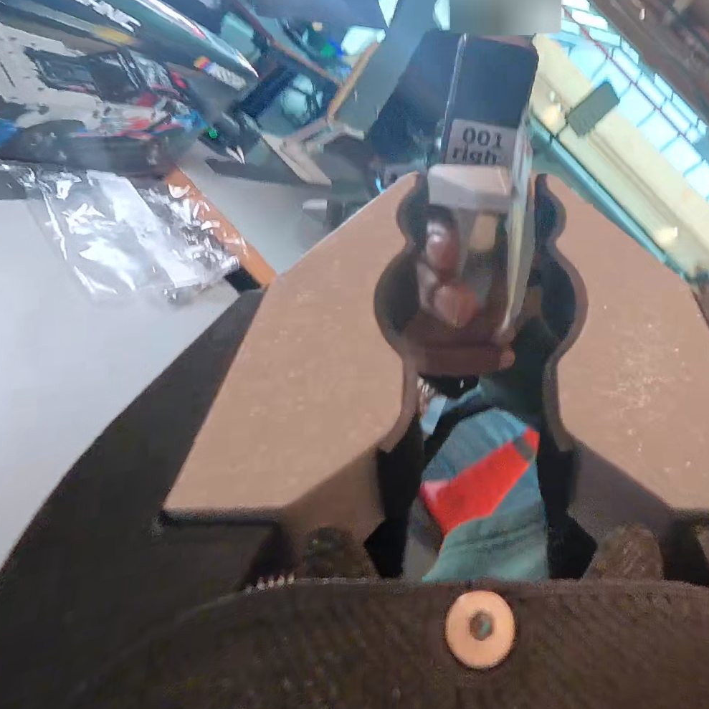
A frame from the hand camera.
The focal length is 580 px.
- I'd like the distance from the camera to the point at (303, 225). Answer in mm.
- 1191 millimeters or so.
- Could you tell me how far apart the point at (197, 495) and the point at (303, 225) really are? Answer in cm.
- Straight line: 115.4 centimeters.
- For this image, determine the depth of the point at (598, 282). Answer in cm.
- The depth is 9.0 centimeters.
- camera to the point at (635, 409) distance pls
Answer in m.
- 0.072 meters or so.
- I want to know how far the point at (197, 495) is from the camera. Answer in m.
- I'd estimate 0.075 meters.
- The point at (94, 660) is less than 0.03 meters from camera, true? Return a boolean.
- False
